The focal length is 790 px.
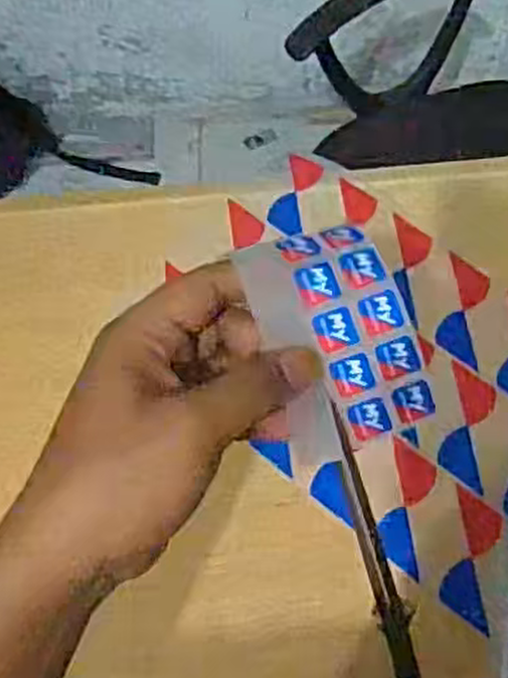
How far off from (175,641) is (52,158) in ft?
3.907

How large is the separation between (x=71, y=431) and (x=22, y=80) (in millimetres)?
1365

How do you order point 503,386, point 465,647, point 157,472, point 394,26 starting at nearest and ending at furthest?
point 157,472
point 465,647
point 503,386
point 394,26

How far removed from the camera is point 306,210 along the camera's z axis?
0.716 metres

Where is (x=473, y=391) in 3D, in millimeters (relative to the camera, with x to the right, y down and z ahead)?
(180, 43, 633)

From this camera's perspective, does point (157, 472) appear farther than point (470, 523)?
No

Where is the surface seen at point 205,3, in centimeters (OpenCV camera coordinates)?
(-8.1, -58.6, 141.4)

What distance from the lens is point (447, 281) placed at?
682 mm

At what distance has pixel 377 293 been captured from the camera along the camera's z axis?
1.024 ft

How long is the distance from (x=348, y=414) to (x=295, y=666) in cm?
32.8

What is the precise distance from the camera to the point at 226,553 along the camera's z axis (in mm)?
604

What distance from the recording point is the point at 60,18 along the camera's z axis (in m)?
1.429

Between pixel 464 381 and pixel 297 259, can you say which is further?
pixel 464 381

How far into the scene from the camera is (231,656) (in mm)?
585

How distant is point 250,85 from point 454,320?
0.998 meters

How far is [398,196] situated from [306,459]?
0.870ft

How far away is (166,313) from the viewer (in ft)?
1.010

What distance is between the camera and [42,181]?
1.595 meters

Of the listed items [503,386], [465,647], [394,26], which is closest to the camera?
[465,647]

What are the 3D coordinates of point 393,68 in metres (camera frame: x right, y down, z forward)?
(0.267, -0.511, 1.493)

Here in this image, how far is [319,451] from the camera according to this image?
2.017 feet

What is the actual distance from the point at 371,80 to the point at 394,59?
0.204 feet
